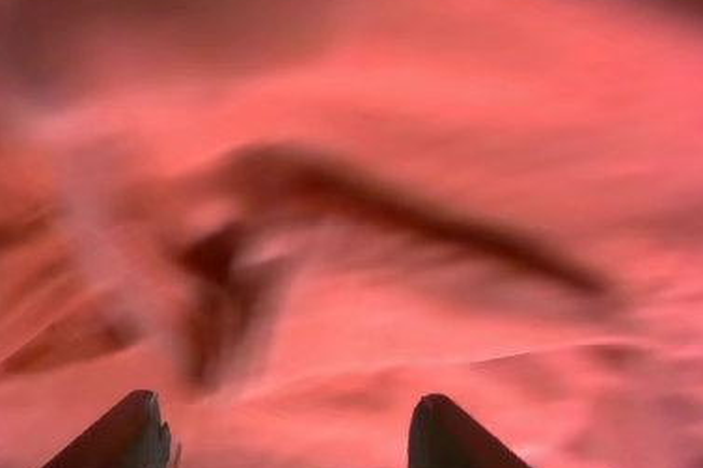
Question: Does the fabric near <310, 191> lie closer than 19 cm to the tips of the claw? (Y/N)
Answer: Y

